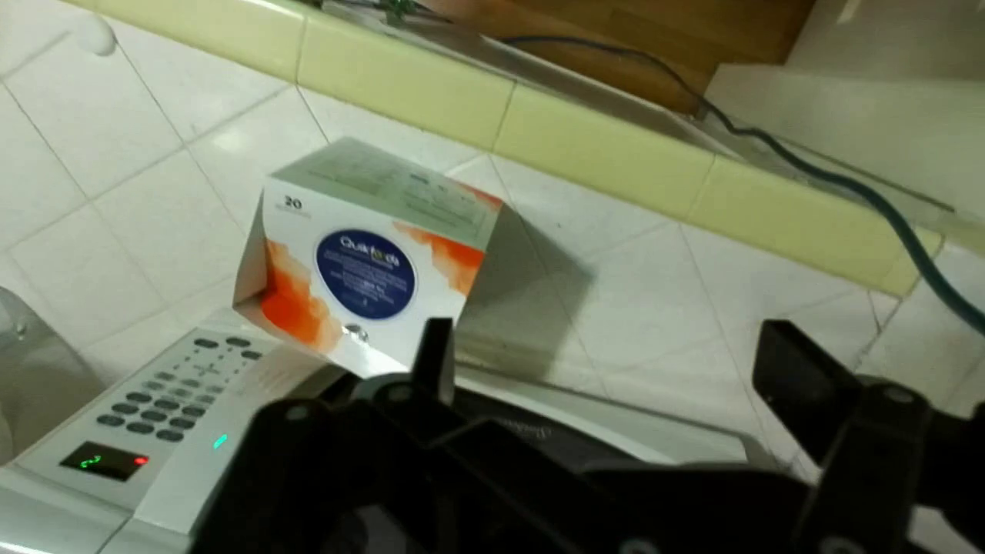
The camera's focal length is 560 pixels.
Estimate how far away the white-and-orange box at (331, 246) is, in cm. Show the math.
True size ~ 13.2 cm
Opposite edges: (255, 216), (465, 301)
Size in the image = sqrt((465 - 255)**2 + (301 - 216)**2) = 227 px
Depth = focal length * true size / size in the image = 560 * 13.2 / 227 = 32.6 cm
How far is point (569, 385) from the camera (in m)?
0.495
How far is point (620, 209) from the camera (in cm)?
43.1
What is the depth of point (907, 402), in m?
0.113
